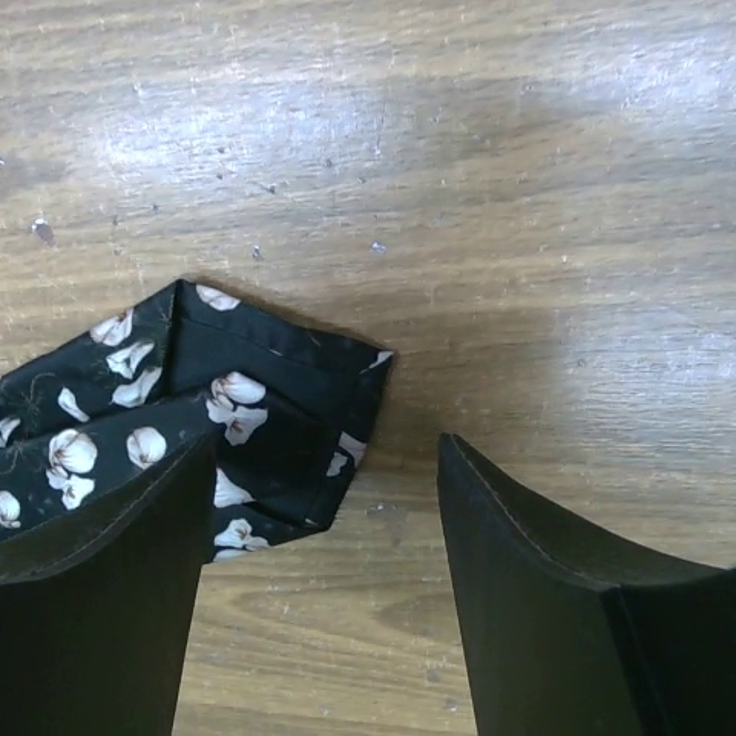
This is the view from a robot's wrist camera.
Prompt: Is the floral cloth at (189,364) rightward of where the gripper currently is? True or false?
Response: false

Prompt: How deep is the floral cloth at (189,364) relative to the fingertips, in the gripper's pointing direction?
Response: approximately 0.8 in

